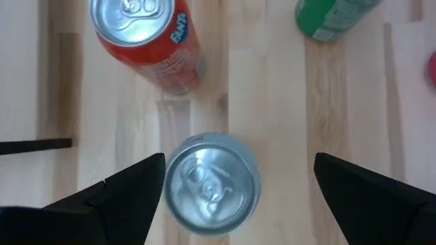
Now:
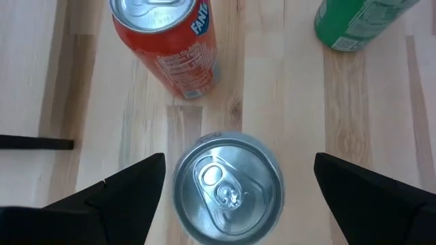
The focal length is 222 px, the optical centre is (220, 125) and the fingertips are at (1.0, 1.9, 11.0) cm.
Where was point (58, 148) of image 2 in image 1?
[57, 147]
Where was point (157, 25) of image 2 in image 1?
[138, 38]
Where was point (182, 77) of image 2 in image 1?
[168, 78]
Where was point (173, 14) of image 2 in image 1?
[153, 27]
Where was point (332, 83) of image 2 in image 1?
[312, 72]
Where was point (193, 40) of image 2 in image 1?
[173, 48]
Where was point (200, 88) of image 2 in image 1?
[186, 85]
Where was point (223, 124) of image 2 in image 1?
[211, 115]
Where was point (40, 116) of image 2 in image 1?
[37, 120]
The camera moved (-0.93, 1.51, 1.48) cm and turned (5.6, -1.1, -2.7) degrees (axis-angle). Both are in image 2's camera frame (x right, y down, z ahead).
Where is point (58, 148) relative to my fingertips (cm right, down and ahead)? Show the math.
Same point in image 1: (57, 147)
Lens distortion: small
With the camera's turn undone = (57, 147) rotated by (-5.6, 1.1, 2.7) degrees = (60, 161)
Shift in y = 161 − 148 = 13 px
Pixels from centre = 161 − 125 = 36 px
Depth = (focal length × move down − pixels from centre × move ahead) ÷ shift = (222 × 1.51 − 36 × 1.48) ÷ 13 = (335.22 − 53.28) ÷ 13 = 281.94 ÷ 13 = 21.7 cm
Right of the camera ≈ -16.0 cm
Down from the camera ≈ 2.3 cm
From the fingertips = (right, down, depth) − fingertips = (-16.0, 2.3, 21.7) − (1.0, 1.9, 11.0) = (-17.0, 0.4, 10.7) cm
Would closing now pinch that exact spot? no
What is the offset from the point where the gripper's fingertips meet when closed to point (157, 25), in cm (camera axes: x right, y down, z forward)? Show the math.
Same point in image 1: (138, 38)
Lens distortion: small
With the camera's turn undone = (138, 38) rotated by (-5.6, 1.1, 2.7) degrees = (149, 59)
Shift in y = 59 − 25 = 34 px
Pixels from centre = 59 − 125 = -66 px
Depth = (focal length × move down − pixels from centre × move ahead) ÷ shift = (222 × 1.51 − (-66) × 1.48) ÷ 34 = (335.22 − (-97.68)) ÷ 34 = 432.9 ÷ 34 = 12.7 cm
Right of the camera = (x − centre x) × depth ÷ focal length = (157 − 220) × 12.7 ÷ 222 = -3.6 cm
Down from the camera = (y − centre y) × depth ÷ focal length = (25 − 125) × 12.7 ÷ 222 = -5.7 cm
From the fingertips = (right, down, depth) − fingertips = (-3.6, -5.7, 12.7) − (1.0, 1.9, 11.0) = (-4.6, -7.6, 1.7) cm
Would closing now pinch that exact spot? no
